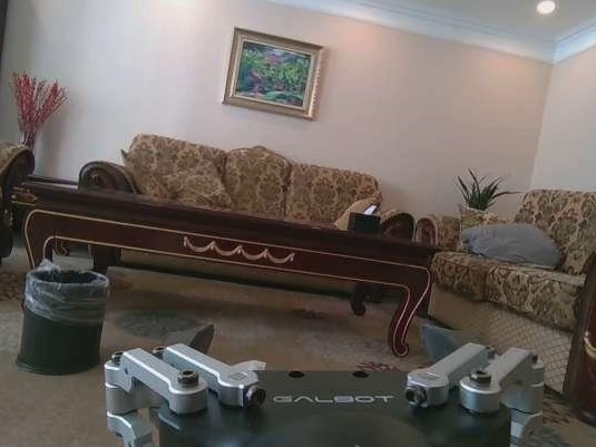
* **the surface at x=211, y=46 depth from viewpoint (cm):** 373
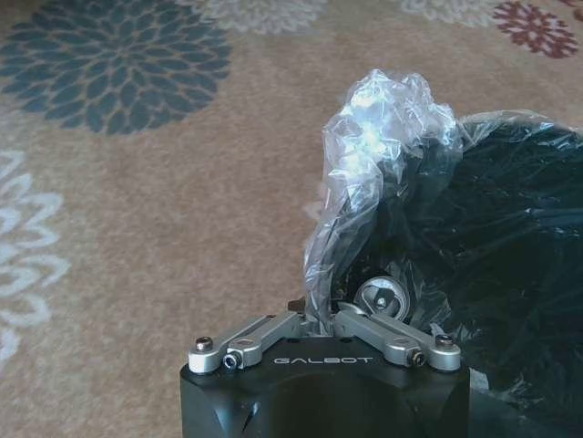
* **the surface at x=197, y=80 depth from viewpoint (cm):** 62
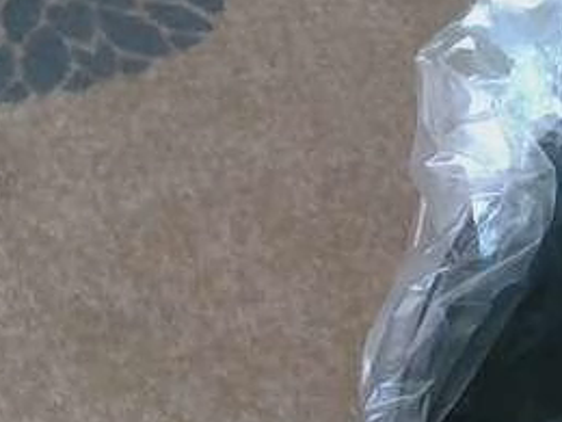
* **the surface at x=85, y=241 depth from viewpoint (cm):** 53
